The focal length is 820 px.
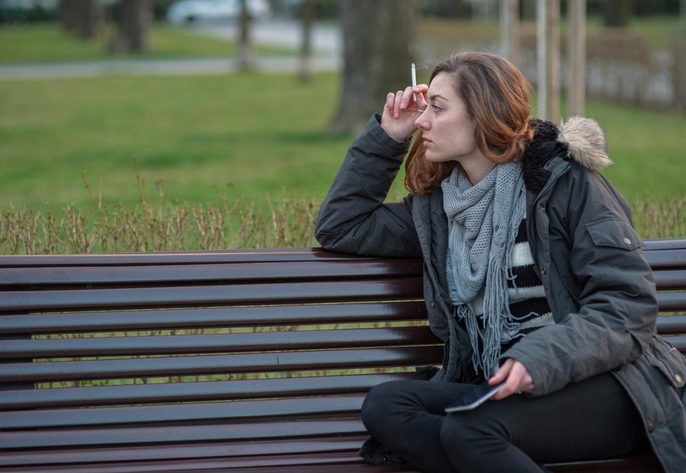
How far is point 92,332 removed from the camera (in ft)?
9.21

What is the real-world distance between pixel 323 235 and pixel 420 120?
1.75ft

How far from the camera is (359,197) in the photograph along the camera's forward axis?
2.86 metres

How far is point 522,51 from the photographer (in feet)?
60.1

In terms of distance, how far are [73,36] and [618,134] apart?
33513 millimetres

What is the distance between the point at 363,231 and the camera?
284cm

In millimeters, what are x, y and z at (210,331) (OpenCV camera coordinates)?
(-574, 415, 3578)

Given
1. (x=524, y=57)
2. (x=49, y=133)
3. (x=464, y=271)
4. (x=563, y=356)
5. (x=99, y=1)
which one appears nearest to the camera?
(x=563, y=356)

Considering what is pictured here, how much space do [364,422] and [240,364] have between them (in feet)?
1.69

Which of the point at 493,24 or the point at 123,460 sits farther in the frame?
the point at 493,24

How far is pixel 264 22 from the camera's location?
5159cm

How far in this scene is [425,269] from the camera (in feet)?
8.97

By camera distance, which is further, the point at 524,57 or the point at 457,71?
the point at 524,57

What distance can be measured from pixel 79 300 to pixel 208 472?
0.74 m

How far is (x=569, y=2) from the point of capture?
7.25m

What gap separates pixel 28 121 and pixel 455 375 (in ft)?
40.7

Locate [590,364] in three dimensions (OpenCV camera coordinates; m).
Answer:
(0.68, 0.35, 2.25)

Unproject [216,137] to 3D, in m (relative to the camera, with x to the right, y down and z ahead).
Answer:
(-1.78, -1.38, 11.56)

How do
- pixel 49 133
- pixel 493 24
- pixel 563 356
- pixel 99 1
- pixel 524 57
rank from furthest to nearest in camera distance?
pixel 99 1
pixel 493 24
pixel 524 57
pixel 49 133
pixel 563 356

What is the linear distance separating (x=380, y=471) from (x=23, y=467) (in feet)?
3.54

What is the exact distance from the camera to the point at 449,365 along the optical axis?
2684 millimetres

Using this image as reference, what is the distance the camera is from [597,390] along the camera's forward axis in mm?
2357

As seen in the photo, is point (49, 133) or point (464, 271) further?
point (49, 133)
